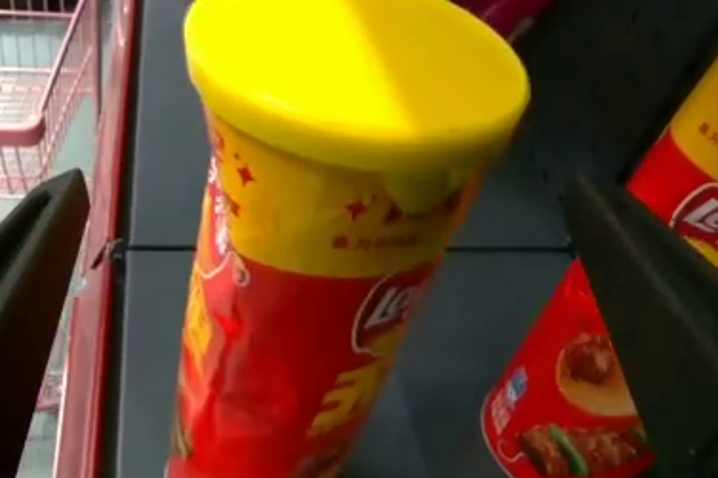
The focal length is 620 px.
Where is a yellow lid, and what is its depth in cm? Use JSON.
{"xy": [345, 67], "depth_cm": 11.4}
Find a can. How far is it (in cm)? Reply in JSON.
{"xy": [362, 117], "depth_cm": 10.3}
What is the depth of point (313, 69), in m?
0.112
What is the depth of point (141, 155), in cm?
42.6
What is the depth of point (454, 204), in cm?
12.1
